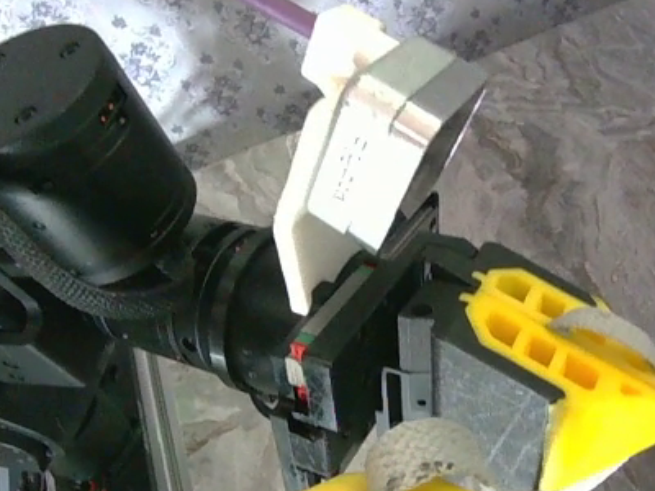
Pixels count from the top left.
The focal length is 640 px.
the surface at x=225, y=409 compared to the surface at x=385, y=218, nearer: the surface at x=385, y=218
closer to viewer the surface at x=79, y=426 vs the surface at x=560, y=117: the surface at x=79, y=426
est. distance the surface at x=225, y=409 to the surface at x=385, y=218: 0.37 m
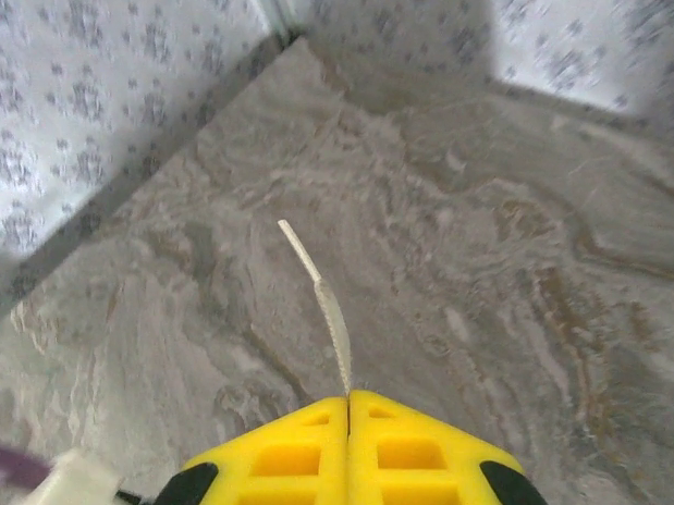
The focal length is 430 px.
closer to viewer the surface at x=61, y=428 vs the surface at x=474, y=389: the surface at x=474, y=389
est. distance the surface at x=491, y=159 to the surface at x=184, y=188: 0.37 m
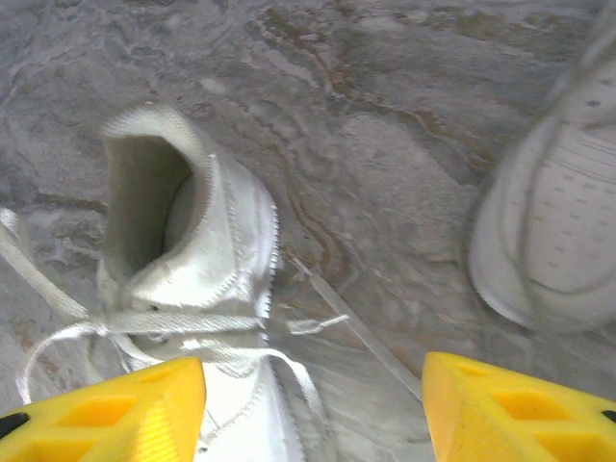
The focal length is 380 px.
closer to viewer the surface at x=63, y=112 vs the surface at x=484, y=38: the surface at x=484, y=38
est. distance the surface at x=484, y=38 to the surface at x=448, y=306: 0.21 m
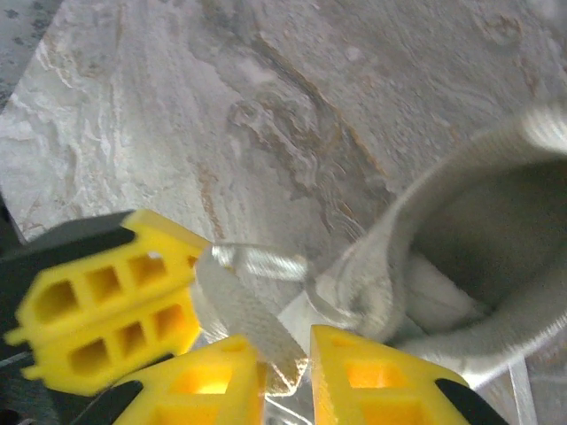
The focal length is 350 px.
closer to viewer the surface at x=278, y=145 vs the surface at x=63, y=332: the surface at x=63, y=332
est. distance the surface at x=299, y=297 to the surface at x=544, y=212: 0.15 m
